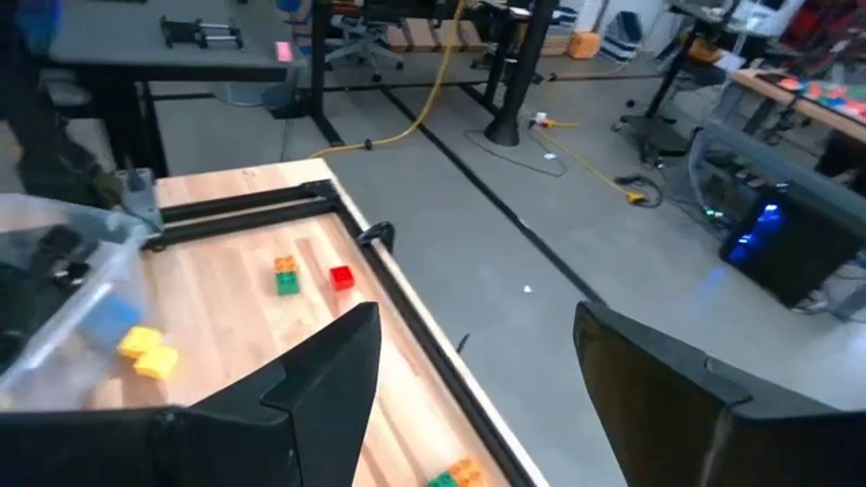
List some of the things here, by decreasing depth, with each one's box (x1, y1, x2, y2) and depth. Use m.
- office chair: [325, 3, 403, 83]; 3.381 m
- black computer tower: [720, 185, 863, 307]; 2.260 m
- pink sticky note: [275, 42, 292, 62]; 0.978 m
- red toy block: [330, 265, 355, 291]; 0.683 m
- orange toy block: [275, 256, 298, 273]; 0.679 m
- green toy block: [276, 272, 299, 296]; 0.658 m
- yellow toy block: [118, 326, 162, 358]; 0.535 m
- yellow toy block: [134, 346, 179, 380]; 0.528 m

